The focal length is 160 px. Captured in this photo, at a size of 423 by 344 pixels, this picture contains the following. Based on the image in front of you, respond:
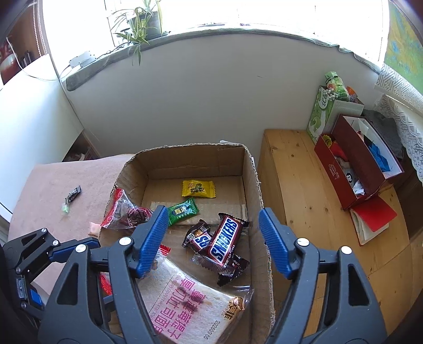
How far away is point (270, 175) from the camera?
0.641 metres

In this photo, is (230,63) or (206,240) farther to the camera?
(230,63)

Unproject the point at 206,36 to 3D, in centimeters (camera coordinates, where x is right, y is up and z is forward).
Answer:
(-2.1, 43.1, 41.2)

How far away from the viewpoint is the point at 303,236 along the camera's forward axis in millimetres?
405

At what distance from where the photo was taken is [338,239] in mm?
368

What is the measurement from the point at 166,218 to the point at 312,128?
0.738 metres

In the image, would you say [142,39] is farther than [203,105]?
No

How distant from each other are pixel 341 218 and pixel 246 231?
1.520 feet

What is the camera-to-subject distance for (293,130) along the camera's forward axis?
695mm

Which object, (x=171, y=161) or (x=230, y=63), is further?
(x=230, y=63)

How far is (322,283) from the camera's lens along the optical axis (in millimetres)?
293

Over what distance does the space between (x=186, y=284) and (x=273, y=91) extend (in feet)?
2.146

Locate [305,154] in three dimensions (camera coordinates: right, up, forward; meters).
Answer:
(0.388, 0.052, 0.600)

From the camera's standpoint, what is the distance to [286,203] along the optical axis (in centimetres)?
48.3

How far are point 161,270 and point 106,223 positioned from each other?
3.21 inches

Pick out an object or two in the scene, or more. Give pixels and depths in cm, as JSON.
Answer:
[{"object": "small green wrapped candy", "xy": [182, 211], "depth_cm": 21.1}, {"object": "yellow candy packet", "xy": [198, 188], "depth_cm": 22.7}, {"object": "wooden bench", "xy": [303, 185], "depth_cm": 51.2}]

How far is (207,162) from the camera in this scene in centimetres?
23.3

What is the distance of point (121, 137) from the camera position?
759mm
